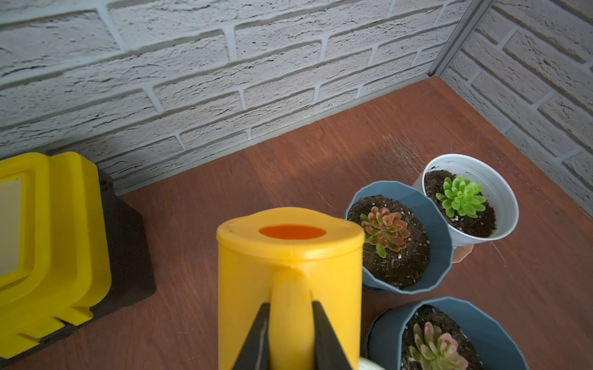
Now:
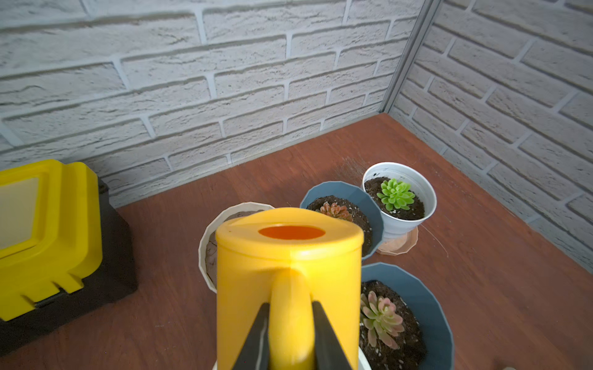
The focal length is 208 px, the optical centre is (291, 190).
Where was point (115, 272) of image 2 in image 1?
[130, 285]
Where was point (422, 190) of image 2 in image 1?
[494, 191]
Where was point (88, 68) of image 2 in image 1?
[63, 18]
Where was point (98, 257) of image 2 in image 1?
[107, 282]
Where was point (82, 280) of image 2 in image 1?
[89, 309]
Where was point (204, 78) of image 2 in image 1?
[221, 32]
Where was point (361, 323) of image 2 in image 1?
[415, 359]
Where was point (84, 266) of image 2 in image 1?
[91, 296]
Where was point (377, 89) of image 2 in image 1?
[433, 44]
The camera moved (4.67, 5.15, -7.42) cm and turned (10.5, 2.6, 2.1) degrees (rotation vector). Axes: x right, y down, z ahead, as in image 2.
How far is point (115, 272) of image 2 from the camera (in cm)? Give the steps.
Match in image 1: (130, 285)
Lens distortion: small, but non-square pixels can throw off triangulation
Estimated depth: about 29.9 cm
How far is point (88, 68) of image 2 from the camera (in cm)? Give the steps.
Match in image 1: (63, 18)
Lens distortion: small, but non-square pixels can throw off triangulation
Estimated depth: about 30.6 cm
